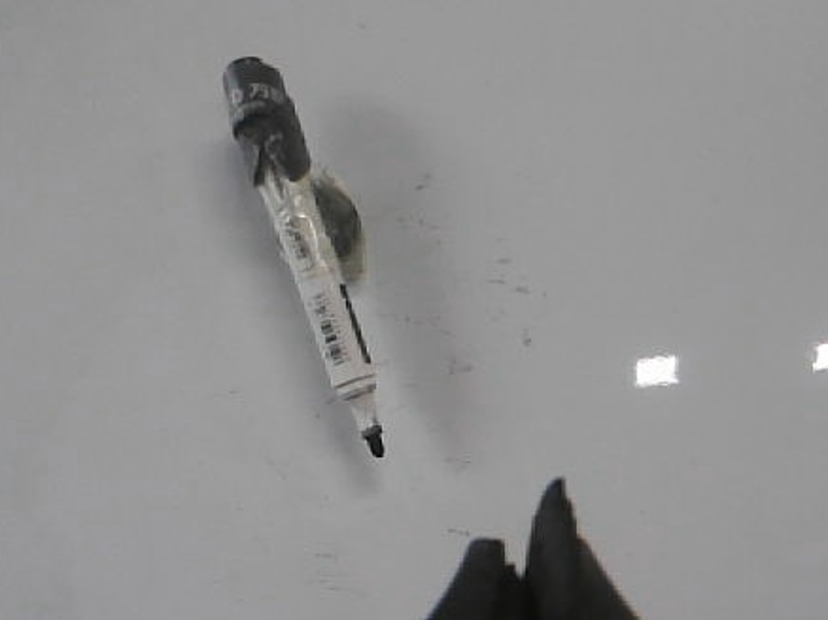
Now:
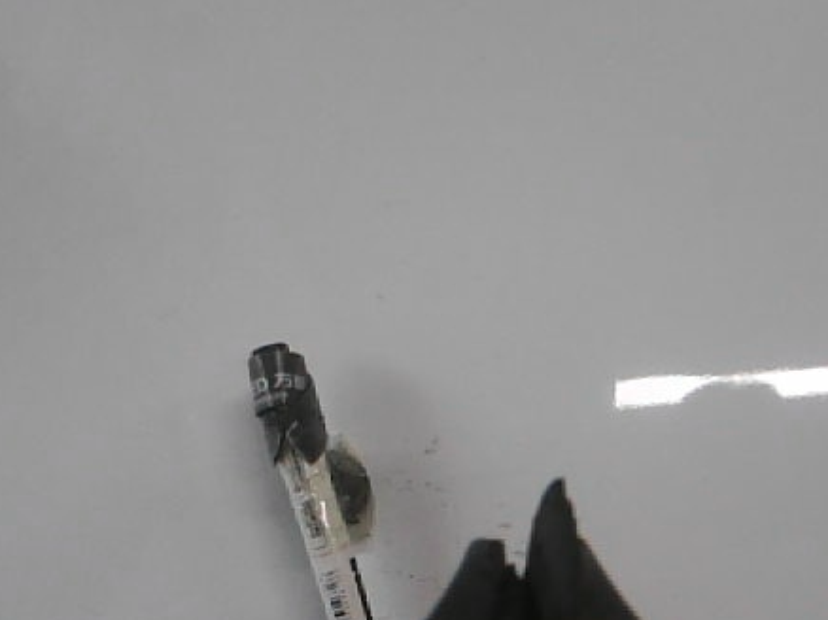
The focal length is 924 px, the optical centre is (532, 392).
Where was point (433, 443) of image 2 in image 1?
[425, 177]
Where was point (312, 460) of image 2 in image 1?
[295, 178]
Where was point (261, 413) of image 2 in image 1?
[237, 128]
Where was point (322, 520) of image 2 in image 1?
[307, 241]
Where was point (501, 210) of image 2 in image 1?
out of view
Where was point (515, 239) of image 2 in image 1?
out of view
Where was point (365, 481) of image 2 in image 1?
[355, 216]
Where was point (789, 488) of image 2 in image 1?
[808, 205]
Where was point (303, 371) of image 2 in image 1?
[280, 87]
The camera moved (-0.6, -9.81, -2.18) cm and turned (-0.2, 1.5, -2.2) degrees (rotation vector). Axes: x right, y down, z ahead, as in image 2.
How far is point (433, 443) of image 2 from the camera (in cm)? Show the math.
In image 1: (425, 177)
Lens distortion: small
Without the rotation = (425, 177) rotated by (0.2, -1.5, 2.2) degrees = (409, 168)
Shift in y = 168 - 443 = -275 px
Pixels from centre = 168 - 392 = -224 px
Depth = (focal length × move down - pixels from centre × move ahead) / shift = (924 × (-9.81) - (-224) × (-2.18)) / (-275) = (-9064.44 - 488.32) / (-275) = -9552.76 / (-275) = 34.7 cm
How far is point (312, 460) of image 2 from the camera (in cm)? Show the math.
In image 1: (295, 178)
Lens distortion: small
Without the rotation = (295, 178) rotated by (0.2, -1.5, 2.2) degrees = (277, 164)
Shift in y = 164 - 460 = -296 px
Pixels from centre = 164 - 392 = -228 px
Depth = (focal length × move down - pixels from centre × move ahead) / shift = (924 × (-9.81) - (-228) × (-2.18)) / (-296) = (-9064.44 - 497.04) / (-296) = -9561.48 / (-296) = 32.3 cm
